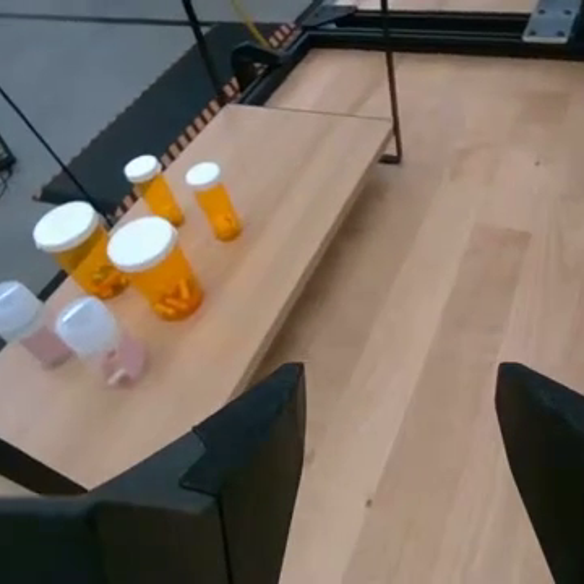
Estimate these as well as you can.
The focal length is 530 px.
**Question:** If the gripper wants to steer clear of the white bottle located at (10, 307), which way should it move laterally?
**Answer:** right

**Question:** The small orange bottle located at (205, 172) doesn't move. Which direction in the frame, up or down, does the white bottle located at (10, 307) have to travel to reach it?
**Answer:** up

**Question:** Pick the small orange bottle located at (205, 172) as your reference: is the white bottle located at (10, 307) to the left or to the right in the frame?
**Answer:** left

